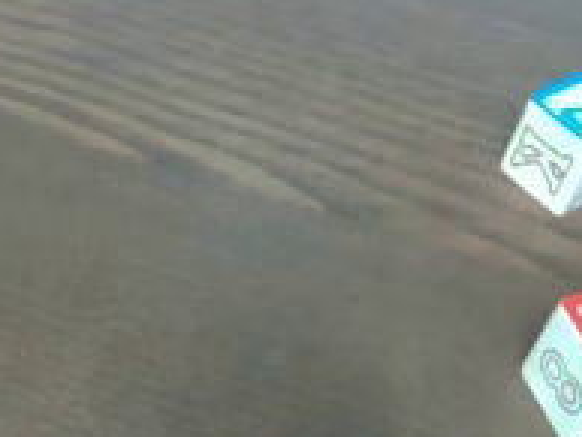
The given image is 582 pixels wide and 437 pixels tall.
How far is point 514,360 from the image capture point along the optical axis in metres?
0.29

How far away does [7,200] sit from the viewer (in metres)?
0.30

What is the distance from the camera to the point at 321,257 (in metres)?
0.30

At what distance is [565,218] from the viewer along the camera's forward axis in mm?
339

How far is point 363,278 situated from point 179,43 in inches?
4.97

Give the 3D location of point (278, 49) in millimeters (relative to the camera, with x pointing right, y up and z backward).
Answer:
(-6, 63, -379)

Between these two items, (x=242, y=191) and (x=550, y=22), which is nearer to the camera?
(x=242, y=191)

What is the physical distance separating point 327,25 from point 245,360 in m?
0.17

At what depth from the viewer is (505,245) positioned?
1.062 ft

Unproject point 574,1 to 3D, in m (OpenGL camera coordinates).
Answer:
(0.119, 0.091, -0.443)

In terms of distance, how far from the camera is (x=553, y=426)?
0.900 feet

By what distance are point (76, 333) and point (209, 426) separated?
0.152 ft

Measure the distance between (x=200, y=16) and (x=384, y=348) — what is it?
0.548ft

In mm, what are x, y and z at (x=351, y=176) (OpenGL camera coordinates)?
(19, 14, -335)

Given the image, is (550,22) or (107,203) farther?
(550,22)

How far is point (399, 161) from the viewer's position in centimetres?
34.4

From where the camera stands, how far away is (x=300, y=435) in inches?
10.11

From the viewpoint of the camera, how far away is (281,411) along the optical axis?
0.26 meters

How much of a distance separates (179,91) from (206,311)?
3.99 inches

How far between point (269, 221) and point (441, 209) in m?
0.06
